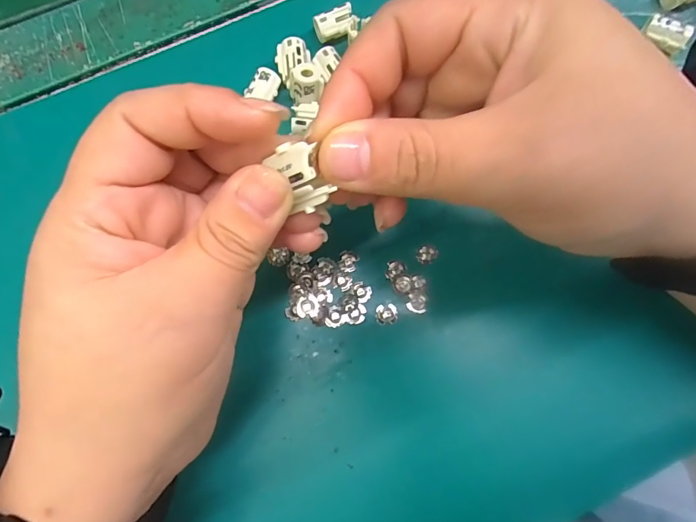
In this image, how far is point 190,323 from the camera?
0.357ft

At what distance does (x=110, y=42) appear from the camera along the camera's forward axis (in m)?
0.237

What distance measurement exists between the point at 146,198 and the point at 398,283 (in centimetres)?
12.4

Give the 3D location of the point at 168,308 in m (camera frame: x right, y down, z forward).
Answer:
(-0.046, 0.012, 0.107)

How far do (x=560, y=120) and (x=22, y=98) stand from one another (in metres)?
0.270

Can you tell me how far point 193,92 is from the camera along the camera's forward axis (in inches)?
4.29

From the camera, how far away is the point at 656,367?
8.32 inches

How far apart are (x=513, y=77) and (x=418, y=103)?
0.032 meters

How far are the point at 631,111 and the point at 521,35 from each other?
0.032 meters

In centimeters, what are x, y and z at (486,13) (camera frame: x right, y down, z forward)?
(3.5, -6.3, 10.6)

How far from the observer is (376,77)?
0.386ft

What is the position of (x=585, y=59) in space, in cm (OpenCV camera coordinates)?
(5.8, -4.9, 10.2)

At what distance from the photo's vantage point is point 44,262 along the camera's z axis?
0.360ft

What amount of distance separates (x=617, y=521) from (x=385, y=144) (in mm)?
238

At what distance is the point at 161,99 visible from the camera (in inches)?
4.24

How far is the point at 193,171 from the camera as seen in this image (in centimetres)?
13.6

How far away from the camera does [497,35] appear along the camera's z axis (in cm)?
10.7

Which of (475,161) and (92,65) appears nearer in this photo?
(475,161)

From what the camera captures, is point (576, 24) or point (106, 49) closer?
point (576, 24)

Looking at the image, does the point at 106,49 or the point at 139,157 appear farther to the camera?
the point at 106,49
